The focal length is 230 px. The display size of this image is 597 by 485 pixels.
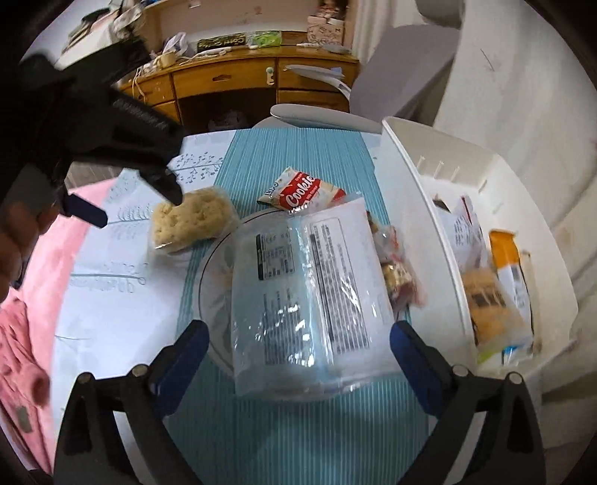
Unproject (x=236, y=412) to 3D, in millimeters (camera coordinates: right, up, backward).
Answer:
(-54, -131, -158)

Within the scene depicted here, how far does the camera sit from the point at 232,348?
17.4cm

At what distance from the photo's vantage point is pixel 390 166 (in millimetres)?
254

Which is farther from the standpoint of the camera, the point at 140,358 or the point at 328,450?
the point at 140,358

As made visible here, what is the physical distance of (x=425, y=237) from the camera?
18.0cm

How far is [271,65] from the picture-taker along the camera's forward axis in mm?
698

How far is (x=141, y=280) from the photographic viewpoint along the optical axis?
0.21m

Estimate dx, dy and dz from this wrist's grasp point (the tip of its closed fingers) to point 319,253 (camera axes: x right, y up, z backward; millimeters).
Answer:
(14, 40, -44)

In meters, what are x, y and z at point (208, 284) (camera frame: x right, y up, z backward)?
(-0.093, -0.027, -0.217)

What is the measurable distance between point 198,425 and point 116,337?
12.9 centimetres

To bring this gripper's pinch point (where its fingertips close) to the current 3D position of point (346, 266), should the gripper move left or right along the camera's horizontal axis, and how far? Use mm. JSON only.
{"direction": "right", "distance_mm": 32}

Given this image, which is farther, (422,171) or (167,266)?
(422,171)

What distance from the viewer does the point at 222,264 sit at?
0.747 feet

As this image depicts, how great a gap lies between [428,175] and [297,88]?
797mm

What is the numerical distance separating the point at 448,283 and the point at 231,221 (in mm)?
215

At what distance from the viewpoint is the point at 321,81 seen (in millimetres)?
759

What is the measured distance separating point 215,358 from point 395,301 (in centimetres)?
17.3

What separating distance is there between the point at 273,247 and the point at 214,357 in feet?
0.37

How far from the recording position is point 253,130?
371 millimetres

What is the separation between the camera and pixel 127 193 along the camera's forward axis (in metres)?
0.28

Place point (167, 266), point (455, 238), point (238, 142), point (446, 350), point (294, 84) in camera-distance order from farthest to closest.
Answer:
point (294, 84), point (238, 142), point (167, 266), point (455, 238), point (446, 350)

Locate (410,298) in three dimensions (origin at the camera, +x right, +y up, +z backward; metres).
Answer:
(0.108, -0.040, -0.205)

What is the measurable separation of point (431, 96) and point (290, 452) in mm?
646

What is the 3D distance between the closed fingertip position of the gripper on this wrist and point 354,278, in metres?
0.05

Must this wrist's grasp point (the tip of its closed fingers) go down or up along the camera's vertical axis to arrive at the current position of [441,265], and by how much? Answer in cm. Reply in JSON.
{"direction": "up", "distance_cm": 3.1}

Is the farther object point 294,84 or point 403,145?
point 294,84

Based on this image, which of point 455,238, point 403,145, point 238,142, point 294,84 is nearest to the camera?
point 455,238
